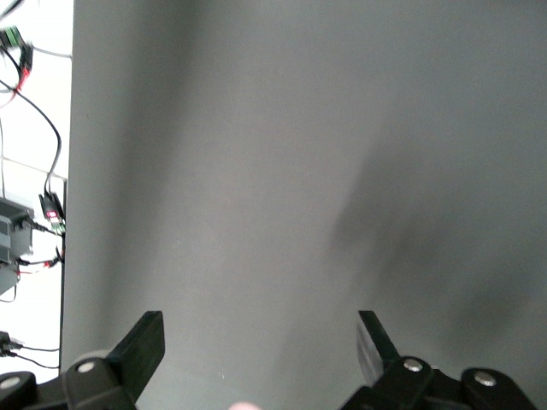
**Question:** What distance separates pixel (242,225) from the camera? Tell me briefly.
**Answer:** Looks like 0.648 m.

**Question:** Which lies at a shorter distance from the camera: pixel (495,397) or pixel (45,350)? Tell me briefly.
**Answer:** Pixel (495,397) is the nearer one.

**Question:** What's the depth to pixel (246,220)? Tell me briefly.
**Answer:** The depth is 0.643 m.

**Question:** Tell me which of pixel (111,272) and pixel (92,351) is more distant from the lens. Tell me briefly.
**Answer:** Pixel (92,351) lies farther out.

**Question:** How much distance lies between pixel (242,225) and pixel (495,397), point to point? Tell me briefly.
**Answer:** Estimated: 0.573 m.

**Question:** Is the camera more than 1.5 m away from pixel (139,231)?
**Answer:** No

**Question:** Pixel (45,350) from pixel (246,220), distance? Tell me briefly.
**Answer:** Best guess: 0.712 m.

